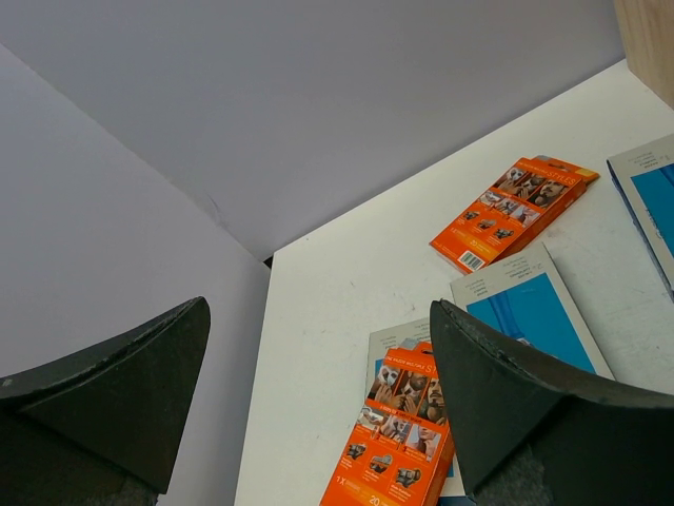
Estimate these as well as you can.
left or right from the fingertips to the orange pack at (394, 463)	right
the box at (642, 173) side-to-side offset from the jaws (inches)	13 to the right
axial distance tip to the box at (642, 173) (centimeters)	26
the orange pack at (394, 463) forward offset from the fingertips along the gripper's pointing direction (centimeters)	1
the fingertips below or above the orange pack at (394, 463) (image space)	above
